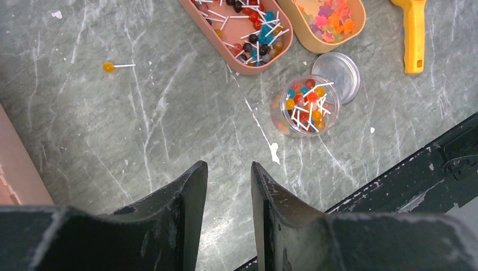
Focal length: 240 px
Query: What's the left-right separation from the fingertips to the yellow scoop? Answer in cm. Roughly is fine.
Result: 29 right
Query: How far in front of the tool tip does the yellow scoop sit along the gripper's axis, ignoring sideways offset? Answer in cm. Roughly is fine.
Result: 31
